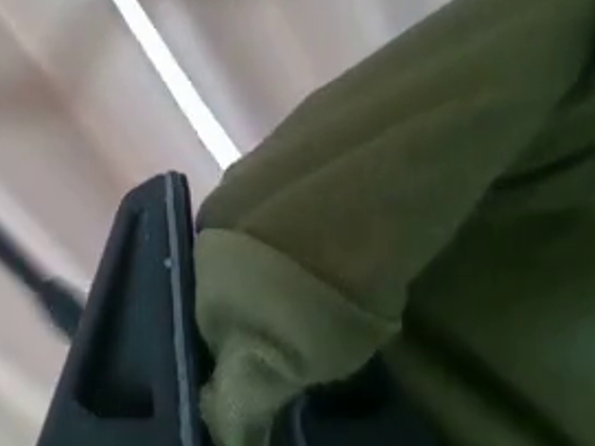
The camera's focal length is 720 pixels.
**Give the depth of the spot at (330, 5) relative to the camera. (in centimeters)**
70cm

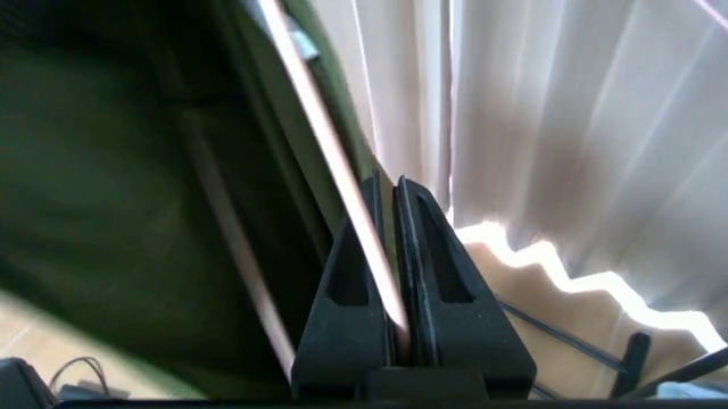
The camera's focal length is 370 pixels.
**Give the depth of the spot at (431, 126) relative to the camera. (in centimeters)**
92cm

